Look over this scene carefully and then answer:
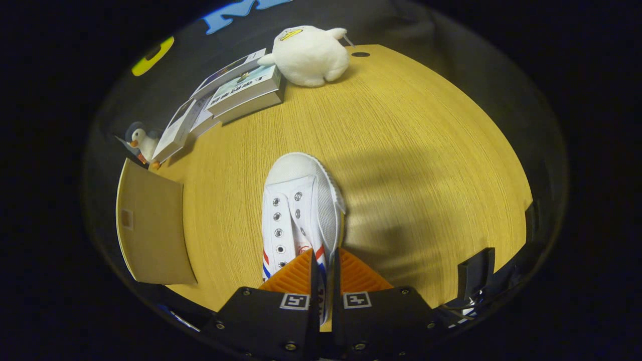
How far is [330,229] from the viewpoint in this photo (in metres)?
0.138

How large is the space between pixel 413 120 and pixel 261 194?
0.886 ft

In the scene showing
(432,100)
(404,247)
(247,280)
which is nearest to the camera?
(404,247)

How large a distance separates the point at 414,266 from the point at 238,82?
1.607 ft

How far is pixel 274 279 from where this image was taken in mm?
91

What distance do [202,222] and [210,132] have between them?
261mm

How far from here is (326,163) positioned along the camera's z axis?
22.2 cm

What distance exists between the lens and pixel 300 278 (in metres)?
0.095

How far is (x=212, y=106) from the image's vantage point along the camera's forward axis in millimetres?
243

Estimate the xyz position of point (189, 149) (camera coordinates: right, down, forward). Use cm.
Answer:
(-37.7, -11.9, 32.9)

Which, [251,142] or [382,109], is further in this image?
[251,142]

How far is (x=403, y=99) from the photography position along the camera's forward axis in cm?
23.5

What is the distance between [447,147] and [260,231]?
309 millimetres

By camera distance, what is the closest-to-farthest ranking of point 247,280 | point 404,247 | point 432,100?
point 404,247, point 247,280, point 432,100

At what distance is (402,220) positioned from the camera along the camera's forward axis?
0.579 feet

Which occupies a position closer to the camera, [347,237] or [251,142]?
[347,237]

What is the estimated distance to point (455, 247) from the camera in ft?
0.481

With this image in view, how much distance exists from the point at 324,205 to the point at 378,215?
79mm

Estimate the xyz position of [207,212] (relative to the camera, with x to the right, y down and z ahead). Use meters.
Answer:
(-0.219, 0.055, 0.245)

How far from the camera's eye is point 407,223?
0.174 meters

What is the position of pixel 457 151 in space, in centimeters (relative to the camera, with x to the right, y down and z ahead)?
(19.9, -6.2, 18.5)

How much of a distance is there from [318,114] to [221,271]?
355 mm
